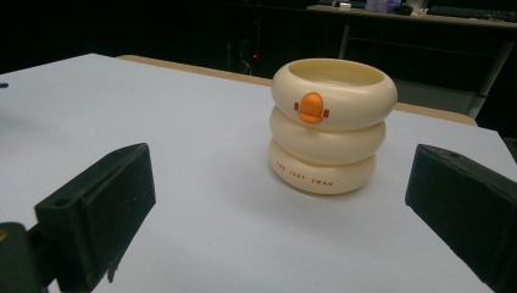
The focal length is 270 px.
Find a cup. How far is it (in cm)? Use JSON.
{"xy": [332, 122], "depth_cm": 19.1}
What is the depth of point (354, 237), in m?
0.20
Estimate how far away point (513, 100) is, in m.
1.27
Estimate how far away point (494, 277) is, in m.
0.07
